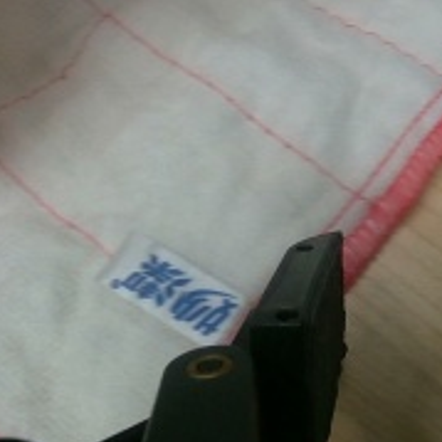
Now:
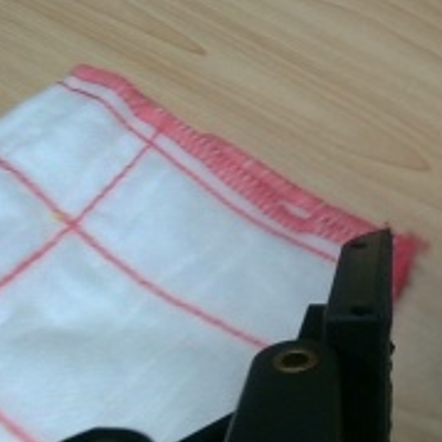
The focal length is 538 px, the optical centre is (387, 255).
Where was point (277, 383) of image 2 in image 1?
on the gripper
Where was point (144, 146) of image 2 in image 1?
out of view
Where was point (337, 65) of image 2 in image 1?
out of view
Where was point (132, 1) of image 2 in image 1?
out of view
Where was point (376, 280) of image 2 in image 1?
on the gripper
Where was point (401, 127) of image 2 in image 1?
out of view
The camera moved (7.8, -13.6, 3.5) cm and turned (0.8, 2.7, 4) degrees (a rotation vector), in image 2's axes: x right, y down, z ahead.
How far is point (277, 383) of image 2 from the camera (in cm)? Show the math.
Same point in image 1: it moves with the camera, so can't triangulate
Depth by eye ≈ 6.8 cm
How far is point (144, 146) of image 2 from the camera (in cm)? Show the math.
Same point in image 1: out of view, so can't triangulate
Depth by eye ≈ 16.6 cm
